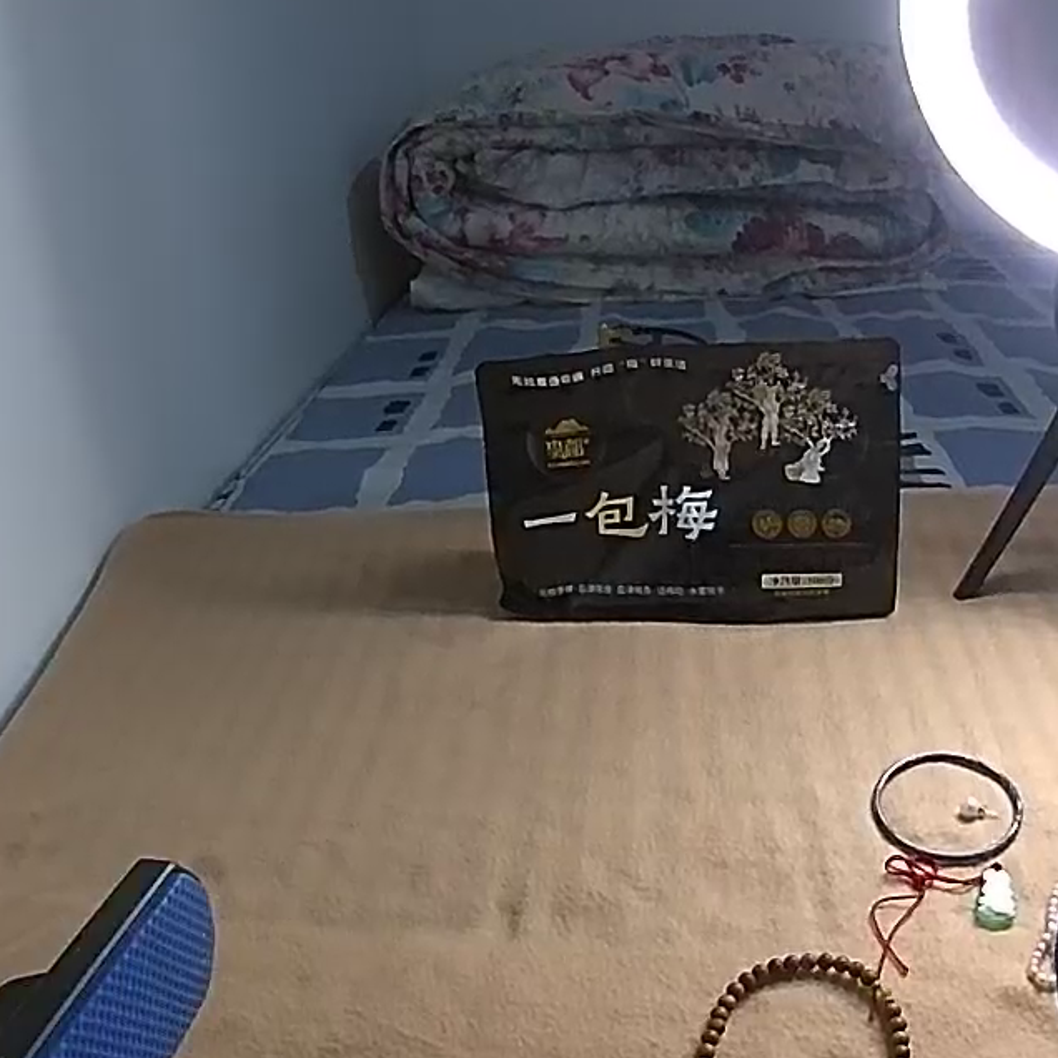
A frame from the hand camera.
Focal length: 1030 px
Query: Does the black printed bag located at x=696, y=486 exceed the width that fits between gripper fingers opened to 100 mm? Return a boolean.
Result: true
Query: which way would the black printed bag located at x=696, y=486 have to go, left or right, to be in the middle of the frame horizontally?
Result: left
